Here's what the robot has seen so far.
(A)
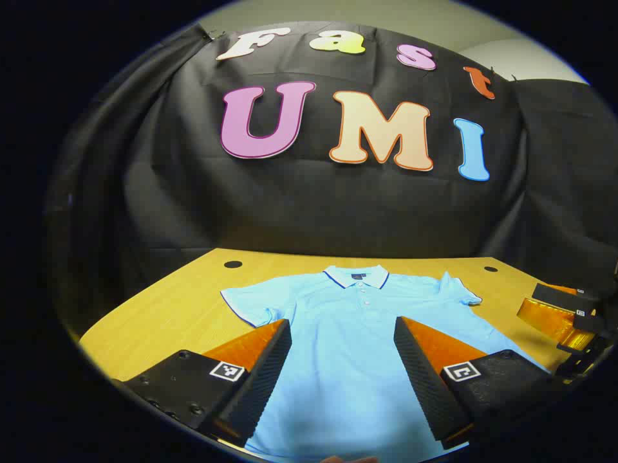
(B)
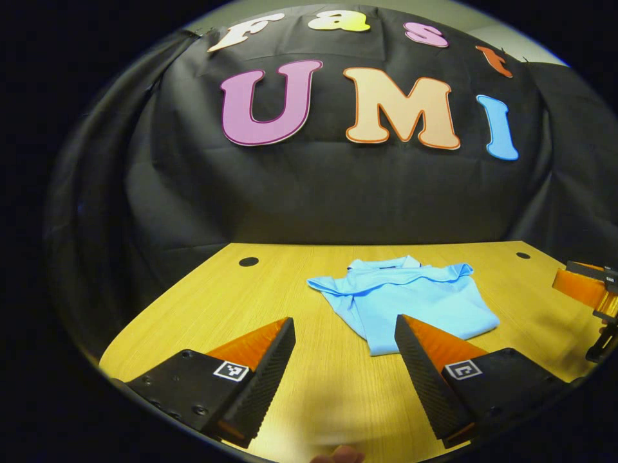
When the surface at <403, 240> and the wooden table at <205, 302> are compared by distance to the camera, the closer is the wooden table at <205, 302>.
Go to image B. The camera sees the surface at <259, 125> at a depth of 19.3 inches.
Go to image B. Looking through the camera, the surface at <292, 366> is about 7.8 inches away.
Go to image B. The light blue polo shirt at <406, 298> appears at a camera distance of 11.9 inches.
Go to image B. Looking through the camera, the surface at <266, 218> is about 23.3 inches away.
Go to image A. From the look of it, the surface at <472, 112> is 17.6 inches from the camera.
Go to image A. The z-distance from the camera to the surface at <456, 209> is 21.5 inches.
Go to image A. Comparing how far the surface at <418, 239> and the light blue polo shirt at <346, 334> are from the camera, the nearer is the light blue polo shirt at <346, 334>.
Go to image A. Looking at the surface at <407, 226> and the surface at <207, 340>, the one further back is the surface at <407, 226>.
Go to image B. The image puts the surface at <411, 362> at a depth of 3.6 inches.
